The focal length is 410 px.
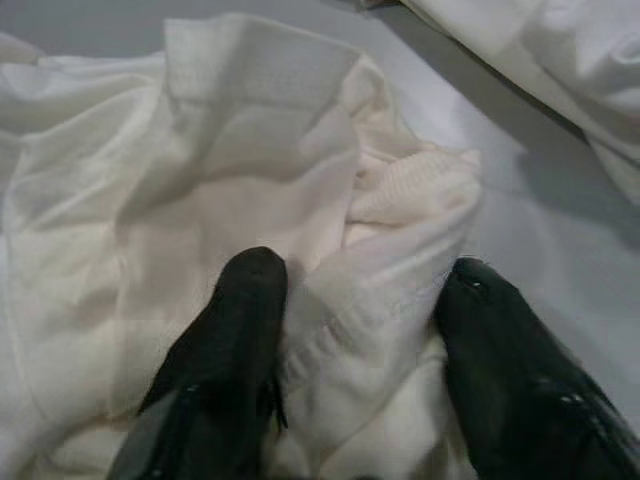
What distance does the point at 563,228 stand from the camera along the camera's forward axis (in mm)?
119

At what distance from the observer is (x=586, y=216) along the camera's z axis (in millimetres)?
120

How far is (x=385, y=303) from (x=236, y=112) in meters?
0.056

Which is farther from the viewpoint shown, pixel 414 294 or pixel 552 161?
pixel 552 161

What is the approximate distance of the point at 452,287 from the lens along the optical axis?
0.258 feet

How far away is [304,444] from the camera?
0.076 meters

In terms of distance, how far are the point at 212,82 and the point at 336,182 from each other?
0.126 ft

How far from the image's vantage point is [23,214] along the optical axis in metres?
0.105

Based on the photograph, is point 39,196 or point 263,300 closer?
point 263,300

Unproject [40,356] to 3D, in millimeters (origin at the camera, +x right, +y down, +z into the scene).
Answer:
(-59, 23, 84)

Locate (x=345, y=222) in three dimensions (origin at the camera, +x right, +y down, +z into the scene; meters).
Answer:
(0.006, -0.006, 0.106)

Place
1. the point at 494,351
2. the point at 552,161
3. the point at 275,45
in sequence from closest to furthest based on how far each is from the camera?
the point at 494,351
the point at 275,45
the point at 552,161

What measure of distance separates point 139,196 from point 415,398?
76 millimetres

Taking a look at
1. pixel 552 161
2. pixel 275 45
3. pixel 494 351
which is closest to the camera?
pixel 494 351

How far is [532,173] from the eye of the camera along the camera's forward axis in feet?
0.427

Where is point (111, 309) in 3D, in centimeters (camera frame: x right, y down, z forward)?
(-4.6, 1.4, 8.9)

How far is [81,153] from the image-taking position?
0.113m

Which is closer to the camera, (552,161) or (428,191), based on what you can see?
(428,191)

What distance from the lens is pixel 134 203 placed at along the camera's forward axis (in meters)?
0.097

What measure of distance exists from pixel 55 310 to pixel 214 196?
1.71 inches

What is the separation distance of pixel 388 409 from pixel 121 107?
0.359ft

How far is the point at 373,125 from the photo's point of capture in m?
0.130
